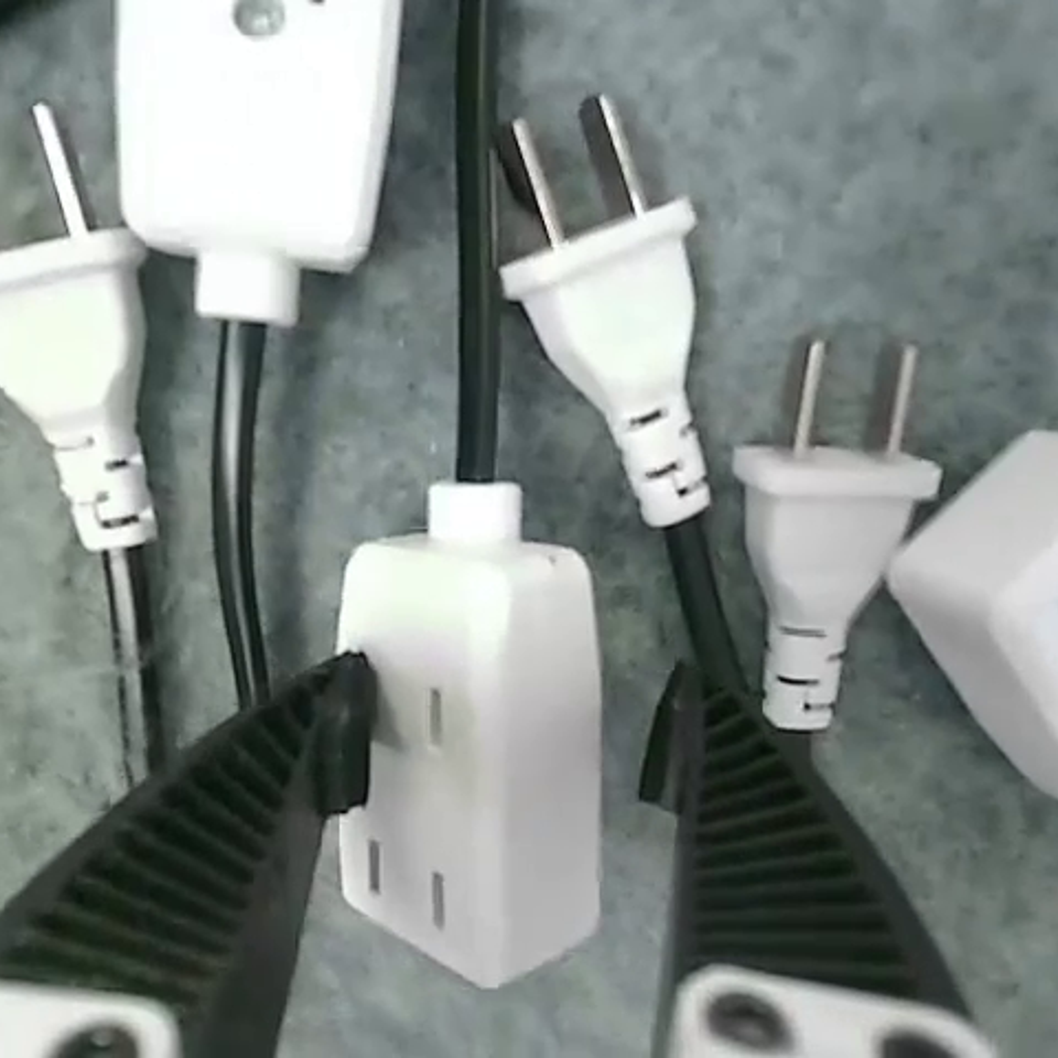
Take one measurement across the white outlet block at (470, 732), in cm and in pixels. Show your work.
Actual size ≈ 6.1 cm
Edges: (470, 486), (470, 979)
Size in the image = 979 - 486 = 493 px
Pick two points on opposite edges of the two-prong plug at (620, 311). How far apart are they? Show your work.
Actual size ≈ 2.1 cm
Edges: (529, 316), (694, 308)
Size in the image = √((694 - 529)² + (316 - 308)²) = 165 px
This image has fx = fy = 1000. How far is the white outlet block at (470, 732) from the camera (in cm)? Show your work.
Distance from the camera = focal length · actual size / size in the image = 1000 · 6.1 / 493 = 12.4 cm
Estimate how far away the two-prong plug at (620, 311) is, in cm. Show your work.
Distance from the camera = focal length · actual size / size in the image = 1000 · 2.1 / 165 = 12.7 cm
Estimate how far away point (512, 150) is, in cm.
12.8
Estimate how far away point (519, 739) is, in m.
0.12
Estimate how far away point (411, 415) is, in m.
0.14
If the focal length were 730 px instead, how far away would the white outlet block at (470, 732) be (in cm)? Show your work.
Distance from the camera = focal length · actual size / size in the image = 730 · 6.1 / 493 = 9.0 cm
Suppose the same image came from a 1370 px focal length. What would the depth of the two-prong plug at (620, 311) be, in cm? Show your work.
Distance from the camera = focal length · actual size / size in the image = 1370 · 2.1 / 165 = 17.4 cm
